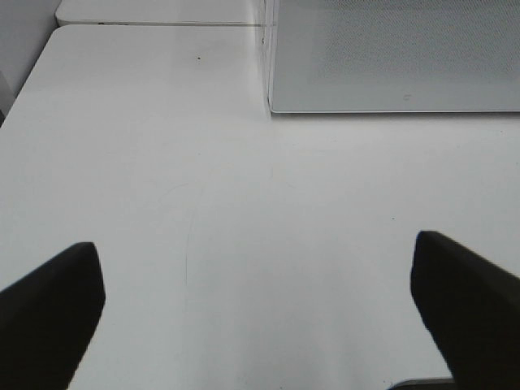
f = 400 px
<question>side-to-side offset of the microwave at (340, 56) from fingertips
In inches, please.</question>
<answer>Right by 4.0 inches</answer>
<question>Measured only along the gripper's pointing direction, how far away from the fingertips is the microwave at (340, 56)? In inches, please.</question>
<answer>15.2 inches</answer>
